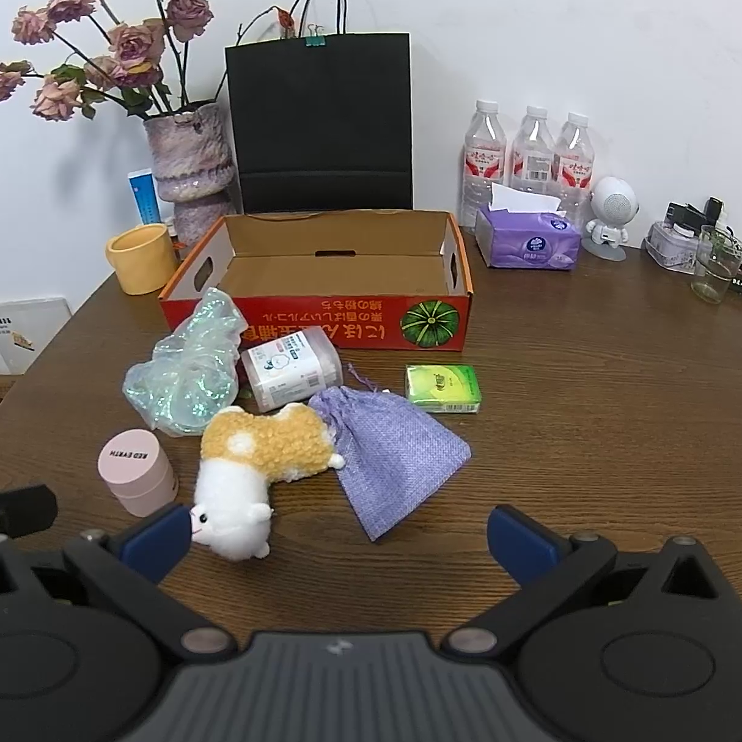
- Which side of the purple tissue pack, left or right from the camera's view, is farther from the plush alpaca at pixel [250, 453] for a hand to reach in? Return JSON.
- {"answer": "right"}
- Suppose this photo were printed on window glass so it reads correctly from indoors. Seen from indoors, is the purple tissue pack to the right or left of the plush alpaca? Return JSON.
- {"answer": "right"}
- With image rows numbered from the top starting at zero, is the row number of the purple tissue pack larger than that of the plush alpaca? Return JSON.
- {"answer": "no"}
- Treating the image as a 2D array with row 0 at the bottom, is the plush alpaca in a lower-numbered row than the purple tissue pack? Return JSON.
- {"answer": "yes"}
